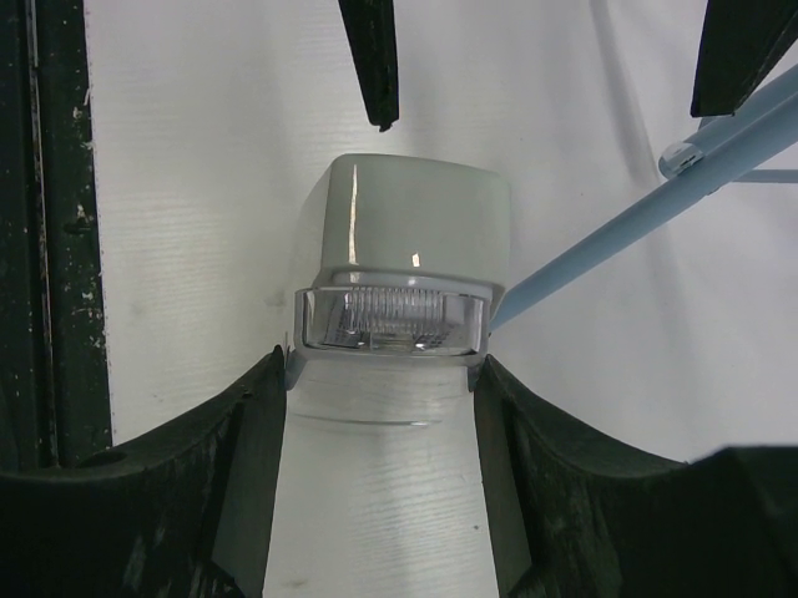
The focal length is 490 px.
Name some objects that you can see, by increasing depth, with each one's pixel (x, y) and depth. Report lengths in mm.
- light blue metal tube: [777, 130]; 156 mm
- light blue metal tube: [756, 176]; 348 mm

